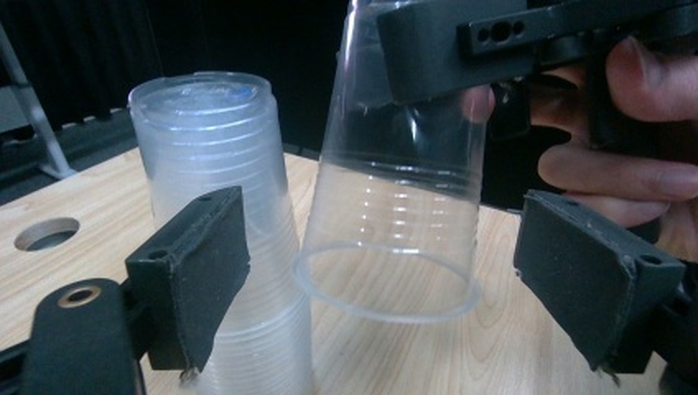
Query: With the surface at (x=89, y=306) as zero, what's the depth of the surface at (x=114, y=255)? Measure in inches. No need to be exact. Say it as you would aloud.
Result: Ten inches.
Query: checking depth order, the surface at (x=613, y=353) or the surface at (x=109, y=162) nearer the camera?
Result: The surface at (x=613, y=353).
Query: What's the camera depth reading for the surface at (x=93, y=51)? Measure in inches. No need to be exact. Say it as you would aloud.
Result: Seventy-four inches.
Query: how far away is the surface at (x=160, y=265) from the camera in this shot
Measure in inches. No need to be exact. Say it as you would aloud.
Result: Three inches.
